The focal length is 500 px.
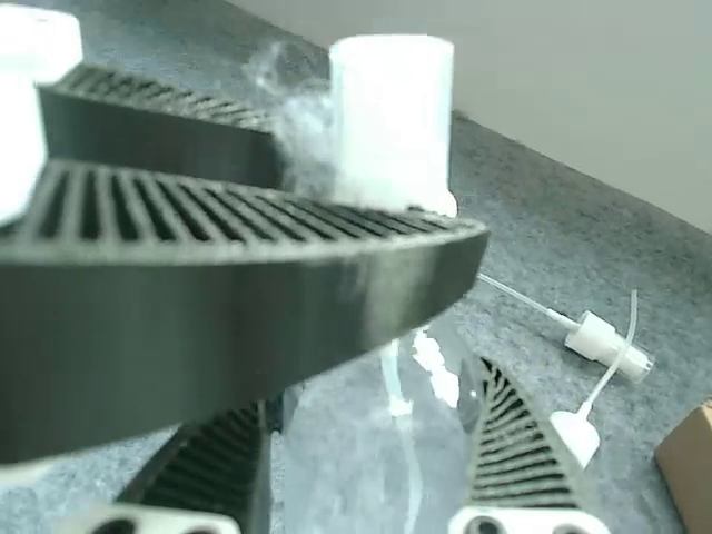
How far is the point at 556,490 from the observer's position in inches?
2.98

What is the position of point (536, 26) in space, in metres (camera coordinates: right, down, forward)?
(0.139, -0.200, 0.417)

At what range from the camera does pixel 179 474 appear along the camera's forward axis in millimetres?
82

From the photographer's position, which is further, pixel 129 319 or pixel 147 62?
pixel 147 62

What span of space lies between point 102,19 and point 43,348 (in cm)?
59.7

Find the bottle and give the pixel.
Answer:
(374,480)

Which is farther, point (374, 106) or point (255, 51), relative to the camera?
point (255, 51)

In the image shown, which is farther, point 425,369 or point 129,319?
point 425,369

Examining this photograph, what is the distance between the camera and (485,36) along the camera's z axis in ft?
1.468

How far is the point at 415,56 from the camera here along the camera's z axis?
0.079 metres

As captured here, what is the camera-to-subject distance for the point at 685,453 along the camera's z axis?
0.217 m

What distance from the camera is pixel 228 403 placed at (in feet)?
0.161

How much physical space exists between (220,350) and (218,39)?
0.564m

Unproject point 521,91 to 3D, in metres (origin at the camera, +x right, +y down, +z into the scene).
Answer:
(0.136, -0.157, 0.450)

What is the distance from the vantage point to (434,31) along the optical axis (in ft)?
1.558

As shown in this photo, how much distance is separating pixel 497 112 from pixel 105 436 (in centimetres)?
48.0

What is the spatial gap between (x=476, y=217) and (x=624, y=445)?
0.180 metres

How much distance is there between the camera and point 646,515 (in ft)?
0.709
